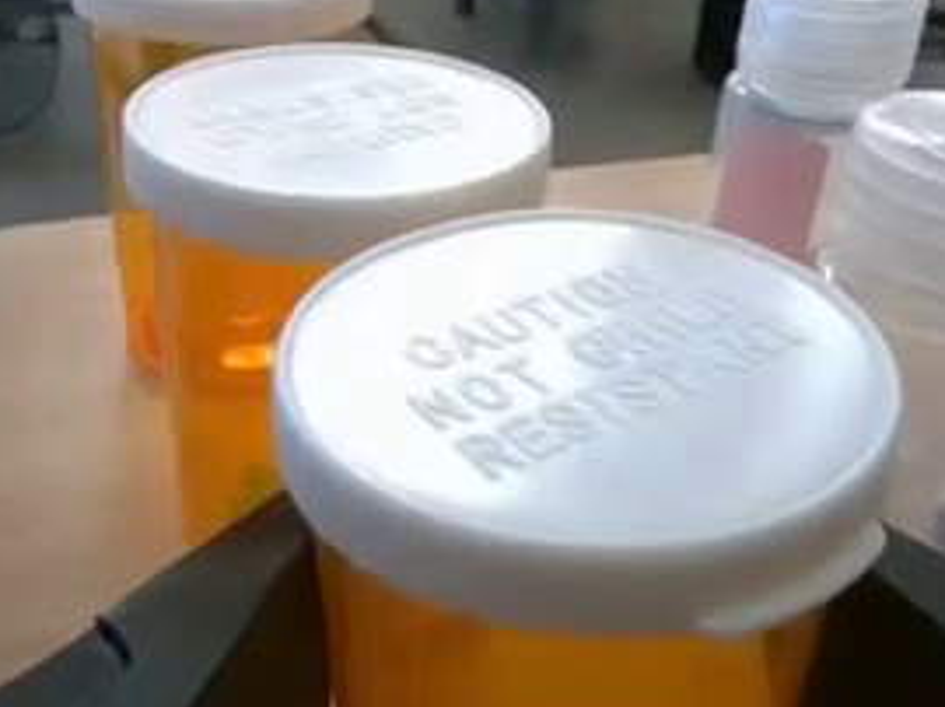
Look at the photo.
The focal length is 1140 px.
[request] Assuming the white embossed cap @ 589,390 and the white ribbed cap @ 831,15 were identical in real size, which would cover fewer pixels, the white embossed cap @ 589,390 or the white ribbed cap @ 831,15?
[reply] The white ribbed cap.
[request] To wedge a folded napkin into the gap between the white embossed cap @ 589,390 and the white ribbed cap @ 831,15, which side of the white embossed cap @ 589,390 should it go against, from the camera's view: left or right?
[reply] Right.
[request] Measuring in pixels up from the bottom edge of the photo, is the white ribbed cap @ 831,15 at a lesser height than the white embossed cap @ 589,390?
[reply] No.
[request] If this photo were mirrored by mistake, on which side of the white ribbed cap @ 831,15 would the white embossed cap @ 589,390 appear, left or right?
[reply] Right.
